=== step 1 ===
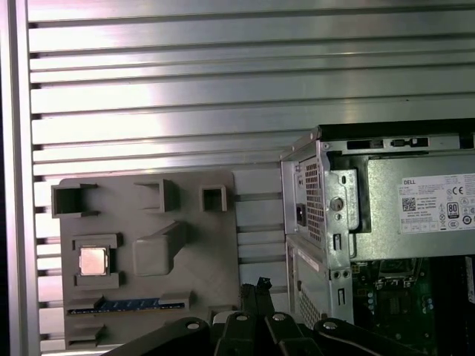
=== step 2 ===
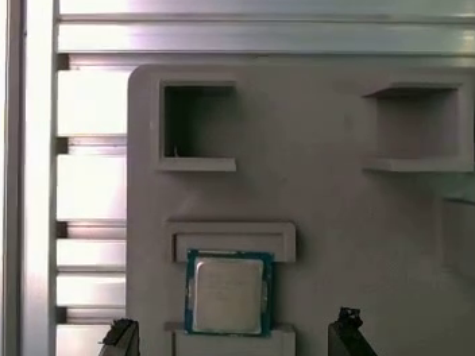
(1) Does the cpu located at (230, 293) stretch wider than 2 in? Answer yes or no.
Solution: no
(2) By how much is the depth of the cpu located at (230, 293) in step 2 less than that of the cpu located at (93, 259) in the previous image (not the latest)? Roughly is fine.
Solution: 5 in
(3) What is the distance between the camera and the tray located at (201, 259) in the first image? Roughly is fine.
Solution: 14 in
